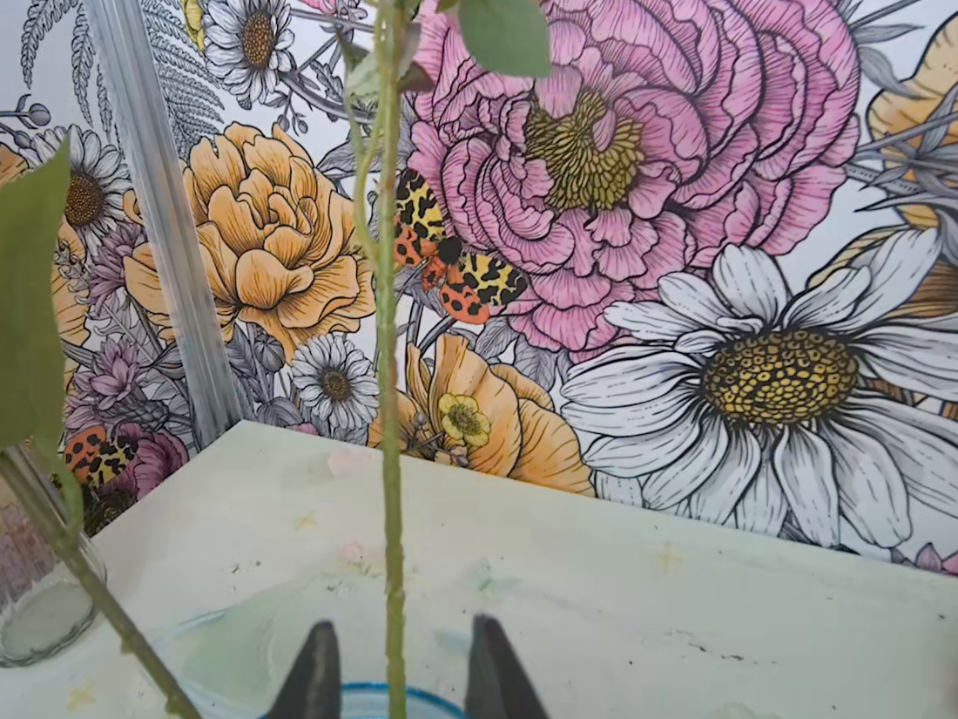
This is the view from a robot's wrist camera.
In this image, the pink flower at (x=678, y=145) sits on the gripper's right.
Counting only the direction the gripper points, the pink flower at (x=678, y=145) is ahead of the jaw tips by 38.4 centimeters.
